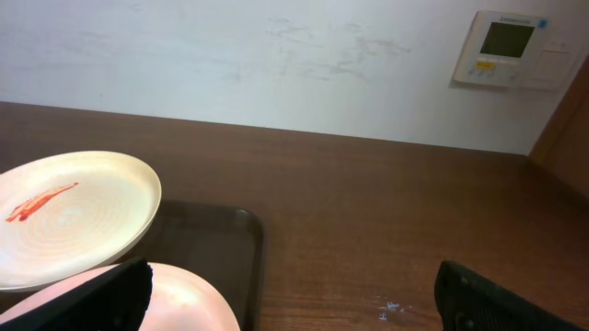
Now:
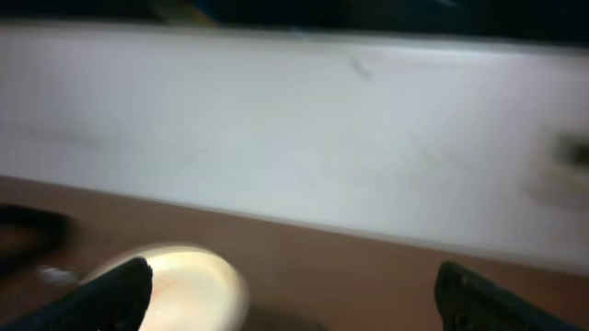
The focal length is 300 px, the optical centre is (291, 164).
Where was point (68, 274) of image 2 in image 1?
out of view
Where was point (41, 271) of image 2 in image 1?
out of view
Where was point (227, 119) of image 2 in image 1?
out of view
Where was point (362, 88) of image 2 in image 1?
out of view
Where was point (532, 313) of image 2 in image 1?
on the gripper
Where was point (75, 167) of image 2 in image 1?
out of view
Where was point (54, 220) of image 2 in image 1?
out of view
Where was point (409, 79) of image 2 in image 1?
out of view
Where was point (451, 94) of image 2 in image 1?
out of view
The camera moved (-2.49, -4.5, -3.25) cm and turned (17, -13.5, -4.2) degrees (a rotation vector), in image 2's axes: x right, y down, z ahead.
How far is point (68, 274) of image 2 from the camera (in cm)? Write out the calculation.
Match in image 1: out of view, so can't triangulate
Depth ≈ 43.6 cm
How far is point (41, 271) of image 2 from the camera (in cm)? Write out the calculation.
Match in image 1: out of view, so can't triangulate
Depth ≈ 43.7 cm
